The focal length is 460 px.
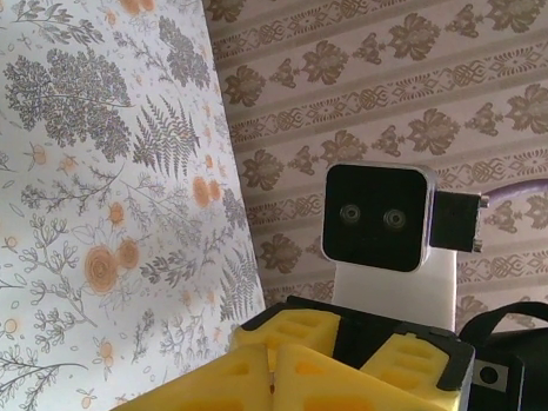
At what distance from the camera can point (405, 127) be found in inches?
26.81

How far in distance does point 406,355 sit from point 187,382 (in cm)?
8.6

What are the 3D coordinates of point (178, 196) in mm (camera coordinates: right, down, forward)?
(-110, -11, 525)

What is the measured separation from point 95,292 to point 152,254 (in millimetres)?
91

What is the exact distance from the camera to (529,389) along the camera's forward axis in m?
0.212

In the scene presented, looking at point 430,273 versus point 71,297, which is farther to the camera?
point 71,297

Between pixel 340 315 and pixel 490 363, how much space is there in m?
0.059

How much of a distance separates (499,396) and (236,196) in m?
0.546

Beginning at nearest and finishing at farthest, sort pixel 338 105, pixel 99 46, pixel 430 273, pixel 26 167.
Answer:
1. pixel 430 273
2. pixel 26 167
3. pixel 99 46
4. pixel 338 105

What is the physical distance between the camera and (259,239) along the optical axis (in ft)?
2.538

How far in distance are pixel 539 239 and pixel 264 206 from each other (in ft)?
1.339

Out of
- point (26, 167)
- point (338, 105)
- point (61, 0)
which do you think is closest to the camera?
point (26, 167)

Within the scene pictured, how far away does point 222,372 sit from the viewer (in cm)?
7.8

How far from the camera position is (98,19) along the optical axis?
0.440 m

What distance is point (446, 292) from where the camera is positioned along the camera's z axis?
0.180m

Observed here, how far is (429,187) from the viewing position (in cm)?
17.6

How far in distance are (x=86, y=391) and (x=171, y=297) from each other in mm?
144

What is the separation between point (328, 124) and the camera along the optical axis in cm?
71.6

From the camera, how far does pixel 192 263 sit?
52.8 centimetres

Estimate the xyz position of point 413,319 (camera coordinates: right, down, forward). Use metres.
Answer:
(0.056, 0.046, 0.186)

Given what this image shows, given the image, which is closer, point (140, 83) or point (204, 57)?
point (140, 83)

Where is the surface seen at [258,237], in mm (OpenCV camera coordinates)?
(-27, 53, 774)

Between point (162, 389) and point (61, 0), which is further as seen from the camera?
point (61, 0)
